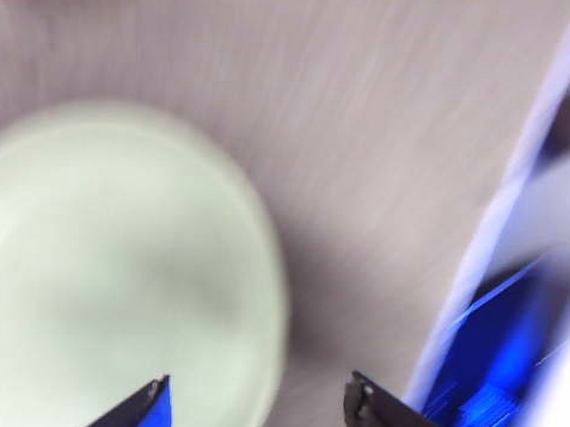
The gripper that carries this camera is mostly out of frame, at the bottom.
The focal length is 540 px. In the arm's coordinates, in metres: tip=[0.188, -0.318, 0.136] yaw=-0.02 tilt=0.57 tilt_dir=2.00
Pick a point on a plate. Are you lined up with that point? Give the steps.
Plate: at (96, 257)
Going straight down, the gripper lands at: (339, 388)
Error right in the image ≈ -0.124 m
Error up in the image ≈ 0.068 m
Image right, in the arm's axes = (cos(yaw), sin(yaw)) = (cos(-0.02), sin(-0.02)) = (1.000, -0.020)
Image up, in the arm's axes = (-sin(yaw), cos(yaw)) = (0.020, 1.000)
Move = error right × image right + error up × image up = -0.124 × (1.000, -0.020) + 0.068 × (0.020, 1.000) = (-0.123, 0.070) m
Target = tip + move = (0.188, -0.318) + (-0.123, 0.070) = (0.065, -0.248) m
Length of the move = √((-0.123)² + 0.070²) = 0.142 m
Lined up (within 0.02 m)? 0.142 ≥ 0.02, so no
